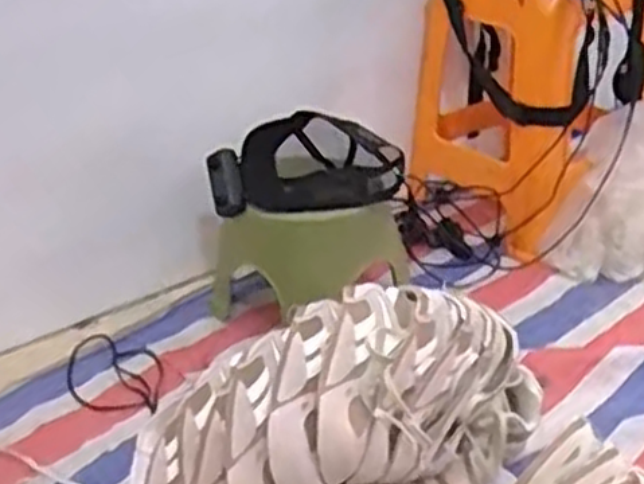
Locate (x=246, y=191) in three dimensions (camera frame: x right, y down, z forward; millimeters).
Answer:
(-122, -81, 1494)

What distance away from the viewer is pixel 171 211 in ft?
6.714

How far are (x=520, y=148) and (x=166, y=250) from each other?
2.779ft

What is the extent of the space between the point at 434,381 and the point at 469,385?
0.176 feet

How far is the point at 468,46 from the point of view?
1.792 metres

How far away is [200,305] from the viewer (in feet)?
5.493

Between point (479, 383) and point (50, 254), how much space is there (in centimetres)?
115.6

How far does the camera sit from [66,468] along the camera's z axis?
1343 mm

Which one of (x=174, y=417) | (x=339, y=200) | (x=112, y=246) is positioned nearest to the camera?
(x=174, y=417)

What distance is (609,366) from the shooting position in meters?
1.371

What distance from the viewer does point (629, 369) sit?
1369mm

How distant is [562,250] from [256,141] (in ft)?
1.909

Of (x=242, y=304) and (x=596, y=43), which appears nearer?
(x=596, y=43)

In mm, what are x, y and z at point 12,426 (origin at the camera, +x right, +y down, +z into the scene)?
(-484, 290, 1433)

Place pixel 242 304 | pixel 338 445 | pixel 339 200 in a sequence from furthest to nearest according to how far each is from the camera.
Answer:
1. pixel 242 304
2. pixel 339 200
3. pixel 338 445

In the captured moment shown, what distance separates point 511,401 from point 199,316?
685 mm

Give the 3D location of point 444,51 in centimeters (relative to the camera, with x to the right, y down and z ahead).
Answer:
(24.6, -38.2, 186.0)

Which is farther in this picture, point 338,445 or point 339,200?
point 339,200

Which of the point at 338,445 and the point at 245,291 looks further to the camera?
the point at 245,291

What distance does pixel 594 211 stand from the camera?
1.615 metres

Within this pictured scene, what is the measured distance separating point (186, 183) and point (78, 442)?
760 millimetres

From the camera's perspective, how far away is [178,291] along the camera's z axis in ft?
5.689

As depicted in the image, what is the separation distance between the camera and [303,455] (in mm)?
870
